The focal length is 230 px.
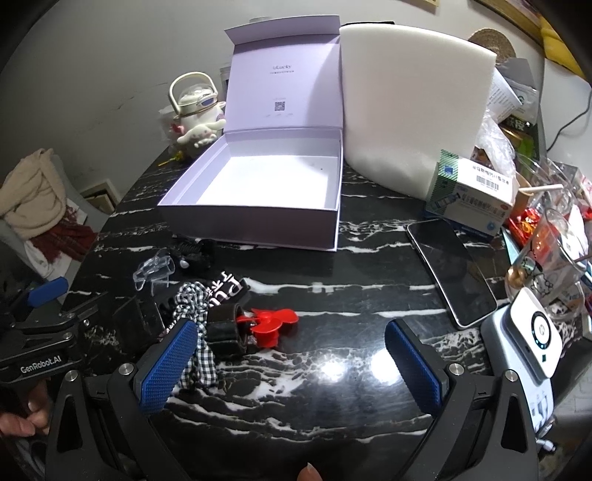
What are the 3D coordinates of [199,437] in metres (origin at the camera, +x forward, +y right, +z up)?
(0.136, -0.080, -0.159)

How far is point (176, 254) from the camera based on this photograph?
0.242 m

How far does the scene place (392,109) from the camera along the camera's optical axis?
9.43 inches

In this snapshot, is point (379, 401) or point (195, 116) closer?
point (379, 401)

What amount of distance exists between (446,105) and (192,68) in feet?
2.140

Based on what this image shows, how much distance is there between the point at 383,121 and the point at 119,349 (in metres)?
0.447

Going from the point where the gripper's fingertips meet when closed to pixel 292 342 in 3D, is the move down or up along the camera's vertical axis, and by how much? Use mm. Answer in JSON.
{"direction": "down", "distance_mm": 44}

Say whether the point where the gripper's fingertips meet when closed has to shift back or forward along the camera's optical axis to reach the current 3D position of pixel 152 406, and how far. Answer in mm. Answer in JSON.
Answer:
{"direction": "back", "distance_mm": 72}

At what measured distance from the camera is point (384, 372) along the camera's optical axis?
164 millimetres

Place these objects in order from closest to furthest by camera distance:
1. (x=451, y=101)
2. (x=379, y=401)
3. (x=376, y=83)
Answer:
(x=379, y=401), (x=451, y=101), (x=376, y=83)

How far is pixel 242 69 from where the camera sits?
33.9 centimetres

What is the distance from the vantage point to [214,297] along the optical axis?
0.206 m

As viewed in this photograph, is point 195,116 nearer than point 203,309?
No

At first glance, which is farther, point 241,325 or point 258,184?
point 258,184

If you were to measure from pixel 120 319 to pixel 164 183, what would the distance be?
336 millimetres

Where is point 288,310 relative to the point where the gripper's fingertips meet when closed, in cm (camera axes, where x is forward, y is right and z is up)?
(6.9, -0.4, -1.5)

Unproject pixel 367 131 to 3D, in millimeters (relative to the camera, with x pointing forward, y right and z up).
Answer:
(296, 114, 184)

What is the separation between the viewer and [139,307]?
0.165 metres

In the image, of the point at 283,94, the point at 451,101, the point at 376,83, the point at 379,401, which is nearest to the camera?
the point at 379,401

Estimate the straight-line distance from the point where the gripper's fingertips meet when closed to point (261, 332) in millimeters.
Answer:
47

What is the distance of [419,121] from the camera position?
223 mm

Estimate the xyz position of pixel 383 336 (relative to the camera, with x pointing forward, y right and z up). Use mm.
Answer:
(186, 83, -76)

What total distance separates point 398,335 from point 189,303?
0.162m

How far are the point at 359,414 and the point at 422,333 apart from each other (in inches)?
3.73

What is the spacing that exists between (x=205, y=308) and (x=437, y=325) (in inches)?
8.57

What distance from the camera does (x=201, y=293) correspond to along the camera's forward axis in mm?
186

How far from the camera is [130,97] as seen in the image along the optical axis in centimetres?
48.4
